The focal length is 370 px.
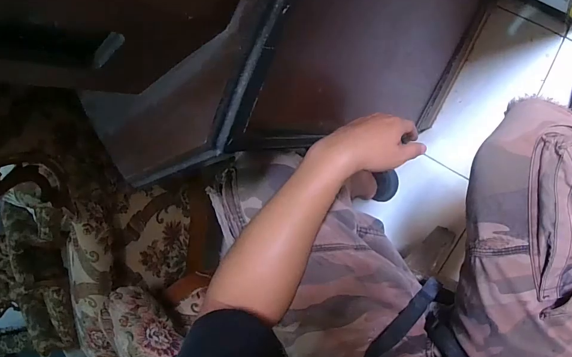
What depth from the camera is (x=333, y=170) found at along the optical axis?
0.376 meters

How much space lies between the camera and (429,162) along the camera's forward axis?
0.843 meters

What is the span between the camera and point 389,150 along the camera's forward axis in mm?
395

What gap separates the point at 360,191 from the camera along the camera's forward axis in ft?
2.664

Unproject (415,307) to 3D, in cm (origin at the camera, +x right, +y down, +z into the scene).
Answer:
(16.3, 18.0, 46.0)

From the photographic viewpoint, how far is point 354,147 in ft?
1.248

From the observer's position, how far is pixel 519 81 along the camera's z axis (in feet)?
2.209

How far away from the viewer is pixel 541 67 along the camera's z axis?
0.634 metres

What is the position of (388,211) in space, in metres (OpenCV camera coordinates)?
(0.258, 0.088, 0.915)

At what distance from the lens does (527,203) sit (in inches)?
10.77

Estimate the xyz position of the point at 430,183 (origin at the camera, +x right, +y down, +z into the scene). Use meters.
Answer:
(0.352, 0.017, 0.859)

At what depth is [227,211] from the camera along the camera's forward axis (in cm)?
47.5
